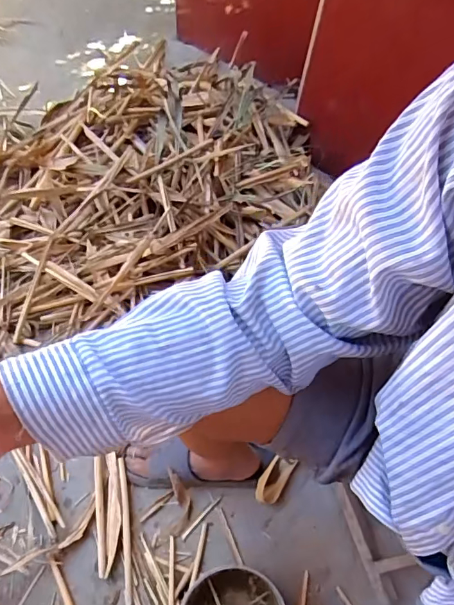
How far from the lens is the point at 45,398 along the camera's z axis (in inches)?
12.87

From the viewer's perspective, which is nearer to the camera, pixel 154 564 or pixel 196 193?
pixel 154 564

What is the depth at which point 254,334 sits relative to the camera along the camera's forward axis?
0.359 metres

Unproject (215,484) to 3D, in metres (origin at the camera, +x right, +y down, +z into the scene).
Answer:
(-0.021, 0.327, 0.798)

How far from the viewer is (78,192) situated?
1066mm

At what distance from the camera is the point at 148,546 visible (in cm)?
75.0

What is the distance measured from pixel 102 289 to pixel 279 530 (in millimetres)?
570

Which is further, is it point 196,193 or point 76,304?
point 196,193

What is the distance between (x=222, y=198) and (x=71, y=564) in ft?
2.484

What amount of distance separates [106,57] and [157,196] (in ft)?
2.614

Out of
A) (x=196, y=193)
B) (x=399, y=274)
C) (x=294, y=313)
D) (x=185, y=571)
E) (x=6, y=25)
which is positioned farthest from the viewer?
(x=6, y=25)

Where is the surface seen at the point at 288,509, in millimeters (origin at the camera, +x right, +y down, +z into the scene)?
(109, 368, 787)

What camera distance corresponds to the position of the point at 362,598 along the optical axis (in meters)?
0.733

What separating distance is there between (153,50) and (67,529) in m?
1.414

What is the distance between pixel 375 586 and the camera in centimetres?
72.9

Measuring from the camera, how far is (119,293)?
92.8 cm

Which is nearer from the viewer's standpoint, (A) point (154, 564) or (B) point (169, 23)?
(A) point (154, 564)

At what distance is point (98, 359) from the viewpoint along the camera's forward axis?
1.116ft

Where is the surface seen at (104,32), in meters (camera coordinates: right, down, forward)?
(-0.445, -0.970, 1.770)

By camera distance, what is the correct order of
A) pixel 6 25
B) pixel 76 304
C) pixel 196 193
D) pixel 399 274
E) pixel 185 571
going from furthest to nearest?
pixel 6 25 → pixel 196 193 → pixel 76 304 → pixel 185 571 → pixel 399 274

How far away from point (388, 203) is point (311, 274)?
69 mm

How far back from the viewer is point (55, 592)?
28.13 inches

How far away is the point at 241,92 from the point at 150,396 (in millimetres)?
1021
